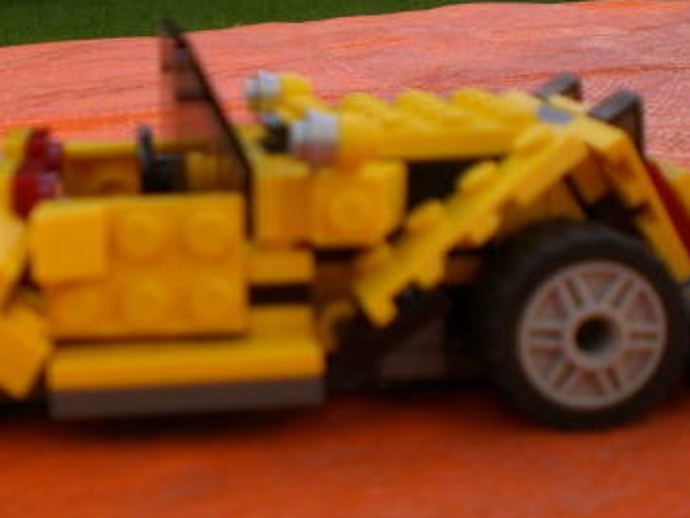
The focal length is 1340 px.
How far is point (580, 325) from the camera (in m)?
0.158
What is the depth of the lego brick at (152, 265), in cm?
15.9
